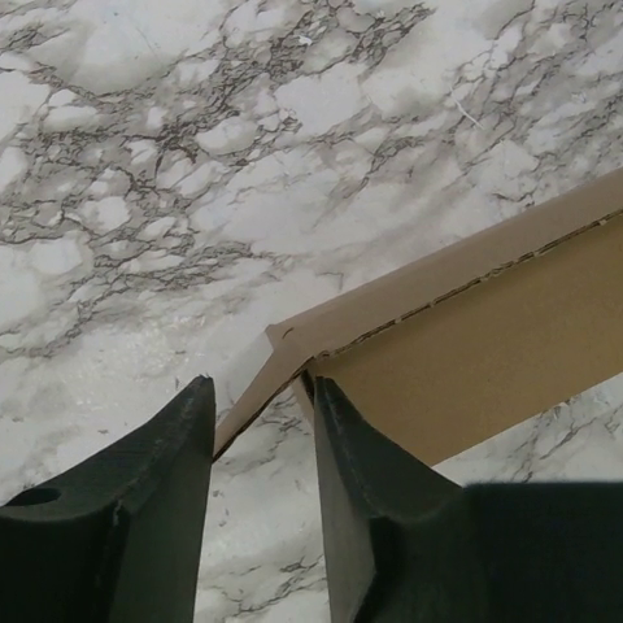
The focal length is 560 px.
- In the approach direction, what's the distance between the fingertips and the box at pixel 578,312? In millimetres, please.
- 46 mm
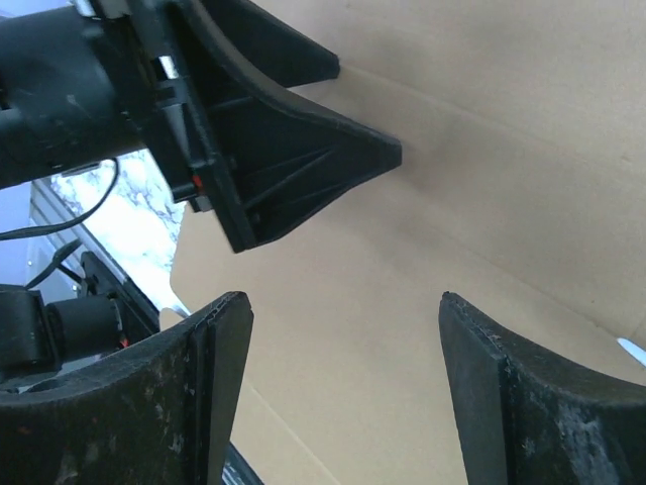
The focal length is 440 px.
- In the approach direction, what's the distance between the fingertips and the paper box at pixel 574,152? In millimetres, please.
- 70 mm
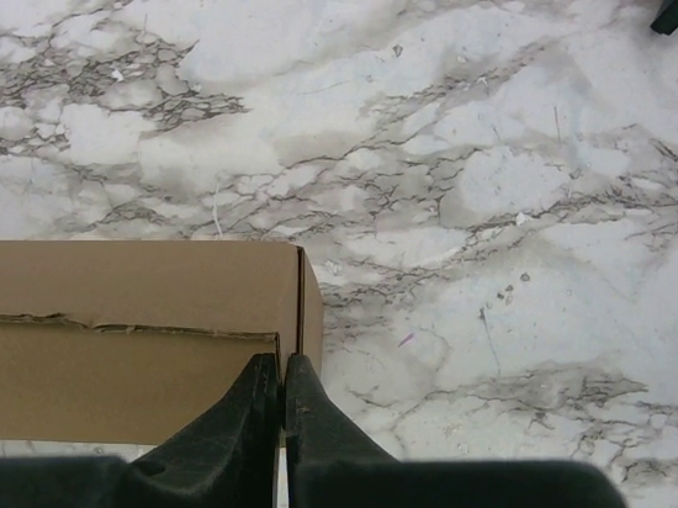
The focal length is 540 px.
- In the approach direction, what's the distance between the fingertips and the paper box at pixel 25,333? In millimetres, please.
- 14 mm
